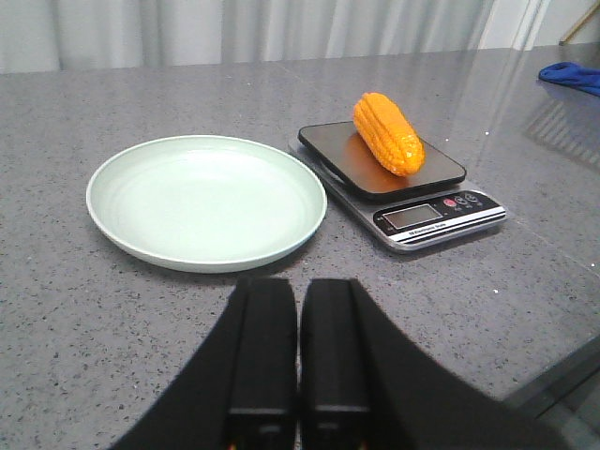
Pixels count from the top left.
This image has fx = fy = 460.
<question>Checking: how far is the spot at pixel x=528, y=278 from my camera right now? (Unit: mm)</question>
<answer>Around 386 millimetres.</answer>
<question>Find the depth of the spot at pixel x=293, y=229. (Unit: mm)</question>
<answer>Approximately 396 millimetres.</answer>
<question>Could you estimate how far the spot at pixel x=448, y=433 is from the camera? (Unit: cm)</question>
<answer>Estimated at 6 centimetres.</answer>
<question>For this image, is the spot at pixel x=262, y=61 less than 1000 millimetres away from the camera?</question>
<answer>yep</answer>
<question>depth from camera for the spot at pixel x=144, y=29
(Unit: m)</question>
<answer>Somewhere near 0.68 metres.</answer>
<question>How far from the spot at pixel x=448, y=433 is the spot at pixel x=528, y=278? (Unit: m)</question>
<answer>approx 0.37 metres</answer>
